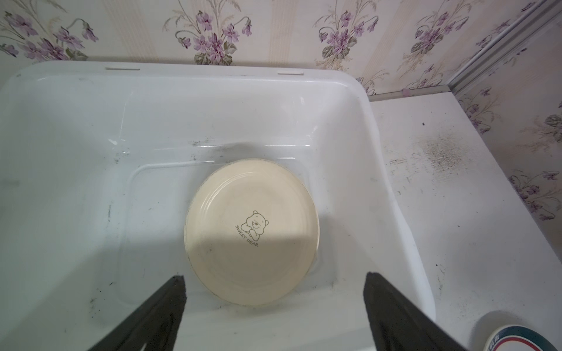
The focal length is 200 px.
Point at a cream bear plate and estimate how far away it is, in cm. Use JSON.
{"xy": [252, 234], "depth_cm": 26.8}
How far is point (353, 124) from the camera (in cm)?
28.4
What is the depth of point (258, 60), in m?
0.358
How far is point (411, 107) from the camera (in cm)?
49.7
